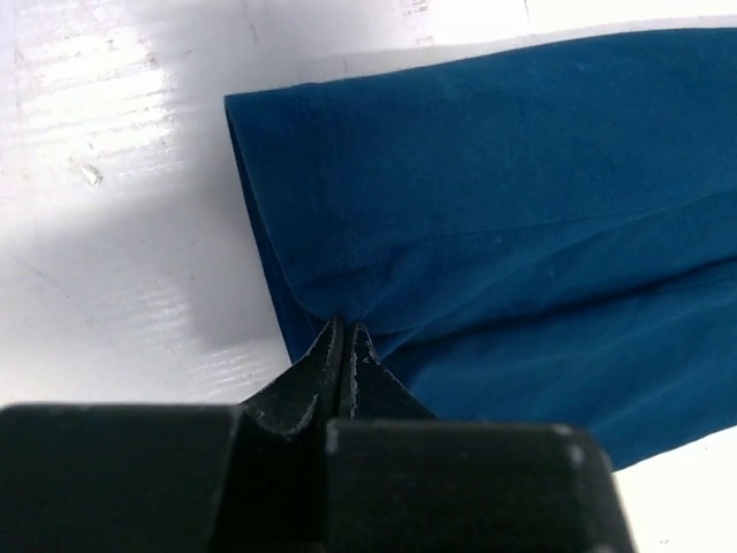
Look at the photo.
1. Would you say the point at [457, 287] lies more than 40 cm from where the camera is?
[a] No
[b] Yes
[a] No
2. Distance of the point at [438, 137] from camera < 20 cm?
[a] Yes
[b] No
[a] Yes
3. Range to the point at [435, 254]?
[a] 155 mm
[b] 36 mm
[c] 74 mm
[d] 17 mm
[a] 155 mm
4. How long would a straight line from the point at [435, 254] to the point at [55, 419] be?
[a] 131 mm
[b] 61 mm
[a] 131 mm
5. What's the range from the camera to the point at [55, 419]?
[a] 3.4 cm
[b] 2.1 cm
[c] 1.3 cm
[a] 3.4 cm
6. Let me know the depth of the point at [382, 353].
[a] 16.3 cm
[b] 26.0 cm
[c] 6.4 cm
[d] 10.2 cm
[a] 16.3 cm
